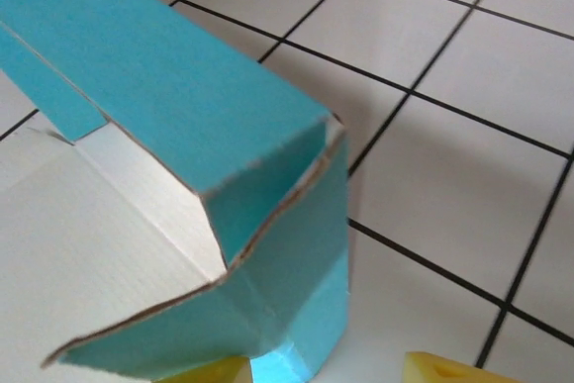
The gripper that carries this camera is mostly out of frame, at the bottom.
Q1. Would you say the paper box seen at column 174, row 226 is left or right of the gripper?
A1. left

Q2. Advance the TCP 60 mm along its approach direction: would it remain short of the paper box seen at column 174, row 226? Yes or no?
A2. yes

